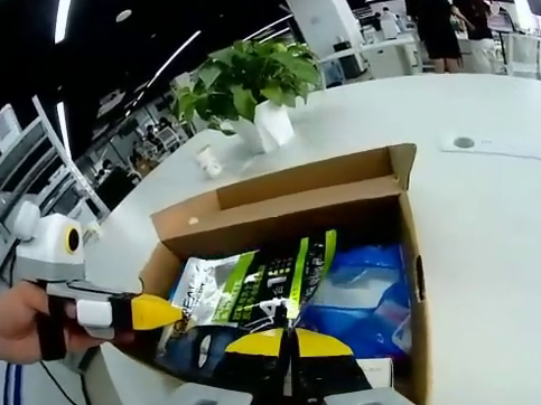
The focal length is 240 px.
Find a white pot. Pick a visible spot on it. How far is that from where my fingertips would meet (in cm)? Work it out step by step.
Where the fingertips would meet: pixel (306, 315), depth ≈ 12.8 cm
White pot: pixel (271, 131), depth ≈ 57.0 cm
Forward = object depth - fingertip depth = 57.0 - 12.8 = 44.2 cm
Right of the fingertips ≈ -5.0 cm
Down from the fingertips ≈ -27.6 cm
Total distance = sqrt(forward^2 + right^2 + down^2) = sqrt(44.2^2 + (-5.0)^2 + (-27.6)^2) = 52.3 cm
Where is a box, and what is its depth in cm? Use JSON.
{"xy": [373, 204], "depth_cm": 17.6}
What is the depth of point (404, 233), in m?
0.151
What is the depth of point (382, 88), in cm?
67.5
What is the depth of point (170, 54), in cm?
412.1
